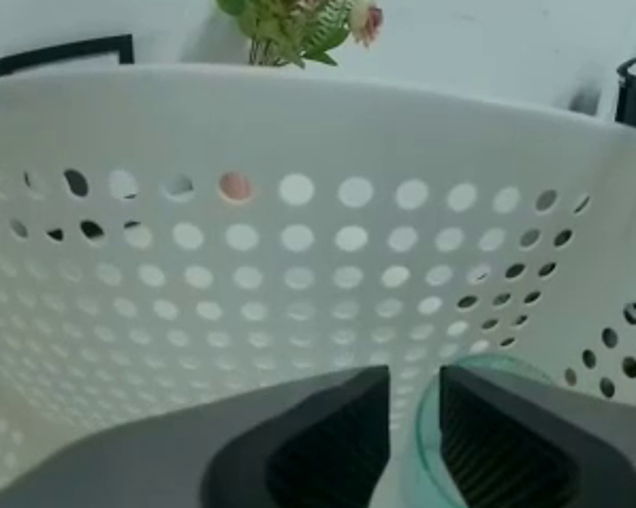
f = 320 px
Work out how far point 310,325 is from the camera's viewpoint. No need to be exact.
Around 13 cm.
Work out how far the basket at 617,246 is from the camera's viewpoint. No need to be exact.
Around 9 cm.
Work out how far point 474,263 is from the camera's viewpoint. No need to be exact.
Around 10 cm.
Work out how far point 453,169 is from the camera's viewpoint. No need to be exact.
Around 8 cm.
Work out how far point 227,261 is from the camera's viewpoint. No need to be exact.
Around 10 cm.
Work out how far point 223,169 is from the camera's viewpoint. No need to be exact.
Around 9 cm.
